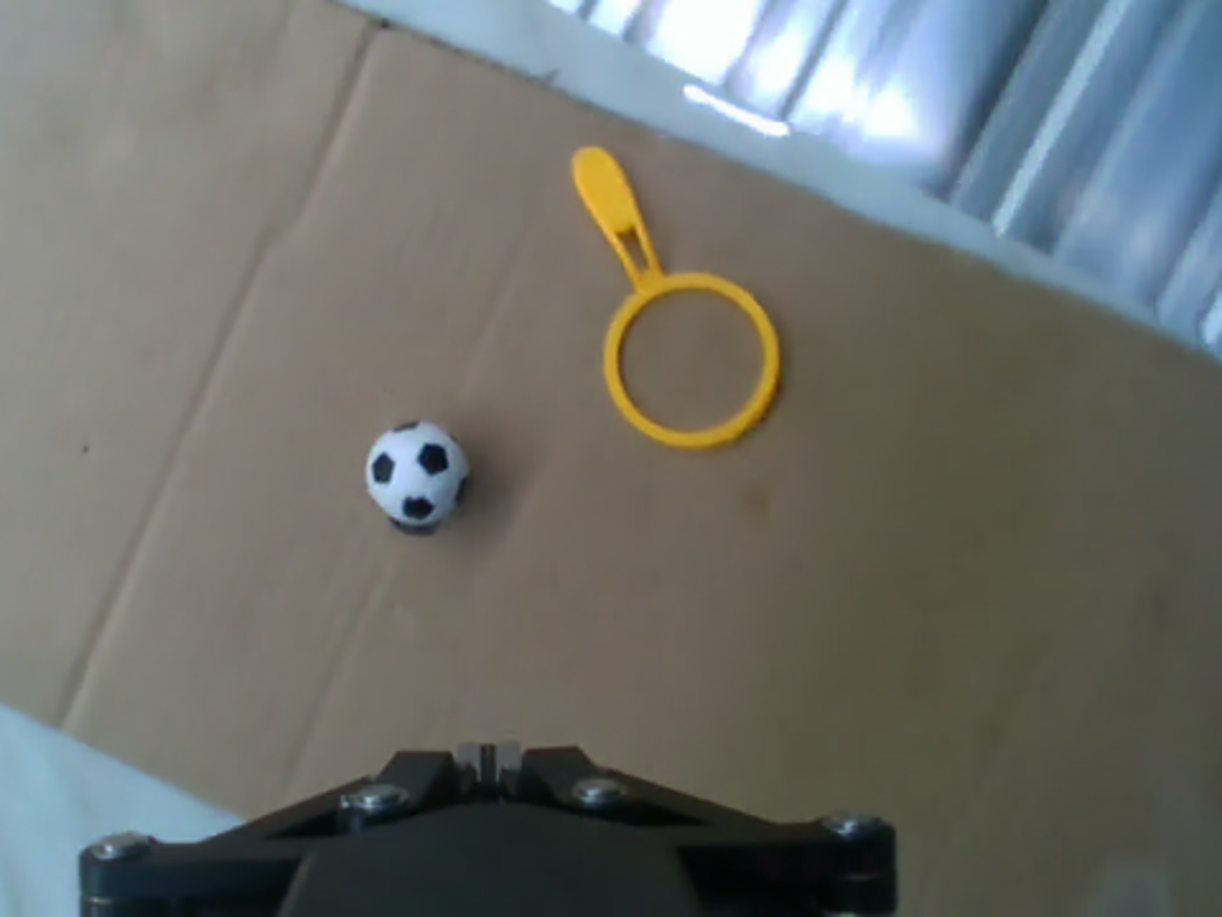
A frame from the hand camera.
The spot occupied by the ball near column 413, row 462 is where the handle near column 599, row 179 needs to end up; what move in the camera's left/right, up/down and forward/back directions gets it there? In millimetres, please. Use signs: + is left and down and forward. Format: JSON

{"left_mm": 64, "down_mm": 99, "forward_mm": -25}

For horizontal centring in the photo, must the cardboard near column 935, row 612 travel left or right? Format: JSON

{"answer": "left"}

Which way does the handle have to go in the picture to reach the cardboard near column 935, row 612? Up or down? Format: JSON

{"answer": "down"}

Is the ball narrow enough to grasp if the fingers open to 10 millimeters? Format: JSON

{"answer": false}

